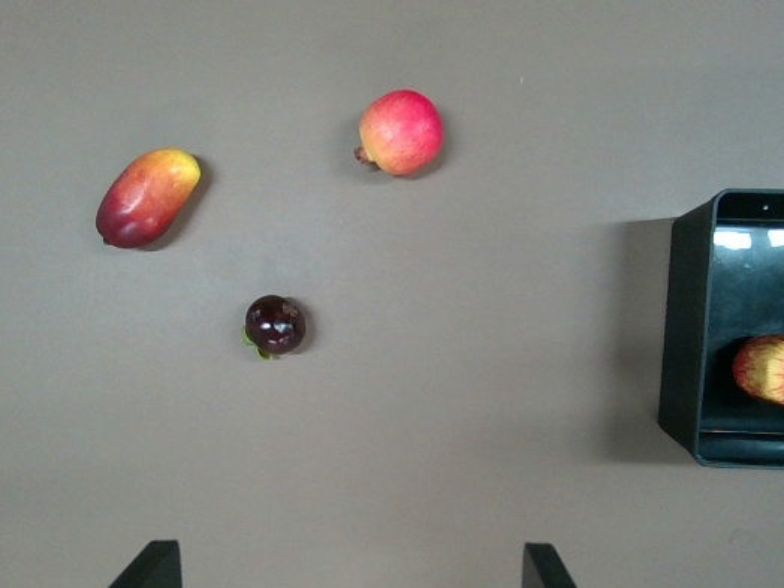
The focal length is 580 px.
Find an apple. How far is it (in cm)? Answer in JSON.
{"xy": [783, 370], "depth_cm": 53.3}
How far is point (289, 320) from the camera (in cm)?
57.4
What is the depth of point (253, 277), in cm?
61.8
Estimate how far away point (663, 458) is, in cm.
61.4
